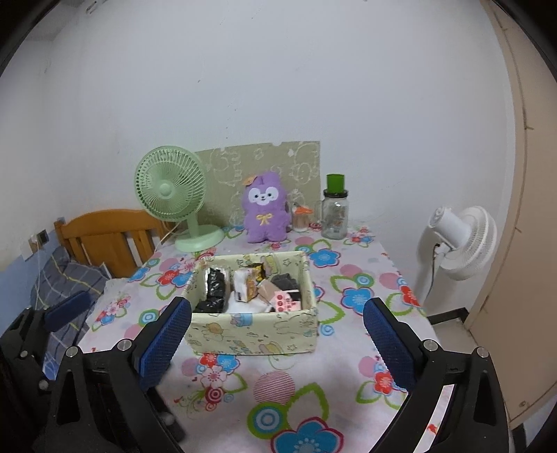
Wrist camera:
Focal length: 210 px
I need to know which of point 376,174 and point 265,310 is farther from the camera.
point 376,174
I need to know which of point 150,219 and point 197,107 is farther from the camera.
point 150,219
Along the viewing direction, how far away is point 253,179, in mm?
664
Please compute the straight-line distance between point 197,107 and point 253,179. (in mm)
326
